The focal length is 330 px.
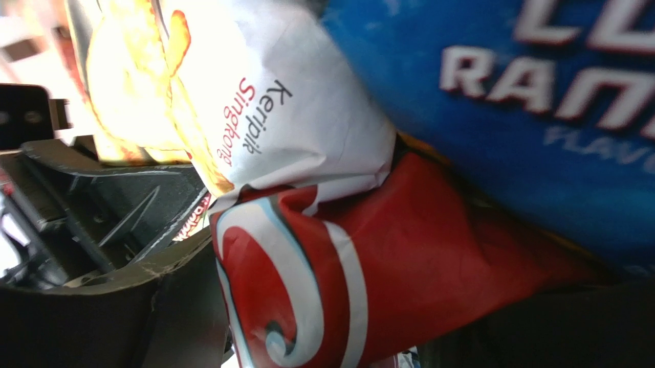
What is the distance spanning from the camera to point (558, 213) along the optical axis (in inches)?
2.62

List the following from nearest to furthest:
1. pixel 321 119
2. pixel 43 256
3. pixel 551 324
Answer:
pixel 551 324
pixel 321 119
pixel 43 256

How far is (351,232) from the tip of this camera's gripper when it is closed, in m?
0.081

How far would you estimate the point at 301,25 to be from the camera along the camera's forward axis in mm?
67

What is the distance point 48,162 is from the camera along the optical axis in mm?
187

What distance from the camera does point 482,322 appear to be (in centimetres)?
6.7

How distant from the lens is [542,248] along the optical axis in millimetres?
71

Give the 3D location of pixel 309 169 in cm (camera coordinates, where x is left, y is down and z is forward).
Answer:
(0.3, -0.3, 7.3)

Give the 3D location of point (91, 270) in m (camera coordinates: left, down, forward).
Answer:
(0.130, 0.049, 0.184)

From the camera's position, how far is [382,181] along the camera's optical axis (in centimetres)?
7.5

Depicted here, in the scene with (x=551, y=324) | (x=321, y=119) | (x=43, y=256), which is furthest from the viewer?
(x=43, y=256)

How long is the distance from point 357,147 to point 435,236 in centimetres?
2.5

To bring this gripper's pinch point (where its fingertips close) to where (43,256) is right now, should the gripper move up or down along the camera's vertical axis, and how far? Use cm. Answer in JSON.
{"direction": "down", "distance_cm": 2.4}

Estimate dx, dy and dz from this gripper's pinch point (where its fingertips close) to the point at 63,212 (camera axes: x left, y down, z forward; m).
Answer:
(0.147, 0.000, 0.036)

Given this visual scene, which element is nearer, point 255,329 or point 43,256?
point 255,329

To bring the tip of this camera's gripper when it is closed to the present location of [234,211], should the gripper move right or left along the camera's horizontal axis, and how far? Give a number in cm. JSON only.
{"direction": "left", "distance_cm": 1.9}

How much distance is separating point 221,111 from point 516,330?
77 millimetres

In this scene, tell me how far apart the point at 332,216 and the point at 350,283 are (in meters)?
0.015

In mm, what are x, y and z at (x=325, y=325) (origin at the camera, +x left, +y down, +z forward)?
(0, 29, 67)

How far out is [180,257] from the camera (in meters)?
0.094

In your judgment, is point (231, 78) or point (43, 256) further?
point (43, 256)

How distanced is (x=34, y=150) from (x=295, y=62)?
0.209 m

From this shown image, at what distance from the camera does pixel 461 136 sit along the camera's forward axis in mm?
67

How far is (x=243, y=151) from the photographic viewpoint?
79 millimetres

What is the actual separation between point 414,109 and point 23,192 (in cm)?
22.1

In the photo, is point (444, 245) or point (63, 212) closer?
point (444, 245)

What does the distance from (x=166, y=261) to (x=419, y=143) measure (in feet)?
0.243
